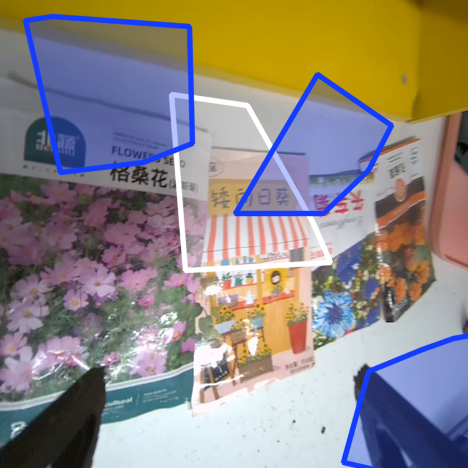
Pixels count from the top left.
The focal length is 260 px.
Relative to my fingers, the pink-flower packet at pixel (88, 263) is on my left.
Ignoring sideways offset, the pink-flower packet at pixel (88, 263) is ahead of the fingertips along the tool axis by 6 cm.
